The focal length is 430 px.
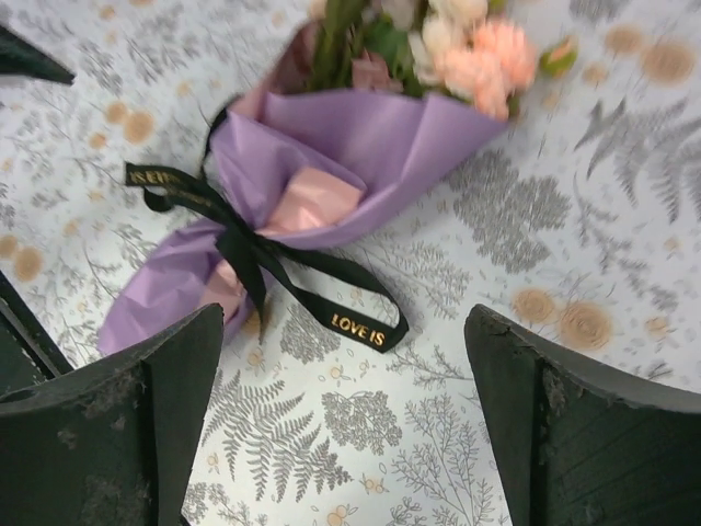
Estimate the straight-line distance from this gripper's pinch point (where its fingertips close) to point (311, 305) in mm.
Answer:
249

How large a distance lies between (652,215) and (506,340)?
0.318 metres

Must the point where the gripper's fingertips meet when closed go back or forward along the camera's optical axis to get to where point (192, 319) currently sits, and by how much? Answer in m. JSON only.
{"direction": "back", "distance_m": 0.023}

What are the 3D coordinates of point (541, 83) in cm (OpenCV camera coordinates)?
(17.6, -16.5, 38.8)

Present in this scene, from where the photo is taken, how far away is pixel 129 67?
506 mm

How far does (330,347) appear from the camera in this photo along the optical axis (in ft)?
1.277

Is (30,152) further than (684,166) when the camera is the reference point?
Yes

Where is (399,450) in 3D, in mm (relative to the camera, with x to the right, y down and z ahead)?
(43, 157, 360)

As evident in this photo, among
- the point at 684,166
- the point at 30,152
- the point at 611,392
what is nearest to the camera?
the point at 611,392

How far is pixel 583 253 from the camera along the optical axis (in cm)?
35.4

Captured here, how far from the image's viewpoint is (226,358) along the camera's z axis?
411 millimetres

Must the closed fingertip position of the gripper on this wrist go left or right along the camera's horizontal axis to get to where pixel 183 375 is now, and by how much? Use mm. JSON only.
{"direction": "left", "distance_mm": 42}

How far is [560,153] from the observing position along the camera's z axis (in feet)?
1.223

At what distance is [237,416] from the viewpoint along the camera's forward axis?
39.8cm

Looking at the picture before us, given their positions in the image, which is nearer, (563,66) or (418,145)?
(418,145)

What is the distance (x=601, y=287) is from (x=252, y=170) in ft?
0.965

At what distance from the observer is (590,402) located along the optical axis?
0.244ft

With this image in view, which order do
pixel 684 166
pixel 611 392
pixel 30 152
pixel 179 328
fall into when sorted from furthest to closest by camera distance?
1. pixel 30 152
2. pixel 684 166
3. pixel 179 328
4. pixel 611 392

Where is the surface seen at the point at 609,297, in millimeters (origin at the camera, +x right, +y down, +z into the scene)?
(211, 27, 344)

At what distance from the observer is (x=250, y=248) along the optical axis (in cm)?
37.0

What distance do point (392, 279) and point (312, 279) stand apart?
76 mm

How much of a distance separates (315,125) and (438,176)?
104 mm

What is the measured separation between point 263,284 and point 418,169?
6.68 inches

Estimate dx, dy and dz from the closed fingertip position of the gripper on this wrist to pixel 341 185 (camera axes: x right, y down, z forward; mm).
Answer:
(-4, -77, 176)

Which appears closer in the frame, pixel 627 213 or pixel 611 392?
pixel 611 392

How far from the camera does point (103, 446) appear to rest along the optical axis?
0.077m

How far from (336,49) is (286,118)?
8.9cm
